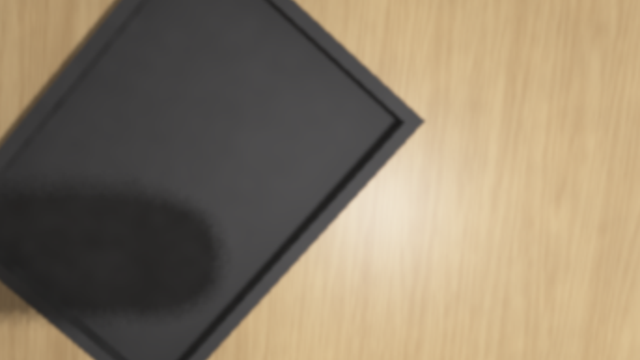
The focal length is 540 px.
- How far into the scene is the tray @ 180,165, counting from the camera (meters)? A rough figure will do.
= 0.30
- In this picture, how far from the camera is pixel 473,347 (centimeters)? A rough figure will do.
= 33
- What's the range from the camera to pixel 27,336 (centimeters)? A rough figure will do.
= 29
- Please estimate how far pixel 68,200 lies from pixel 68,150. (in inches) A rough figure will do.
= 1
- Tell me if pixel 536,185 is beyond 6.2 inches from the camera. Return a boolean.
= True
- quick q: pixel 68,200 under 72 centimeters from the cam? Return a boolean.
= True
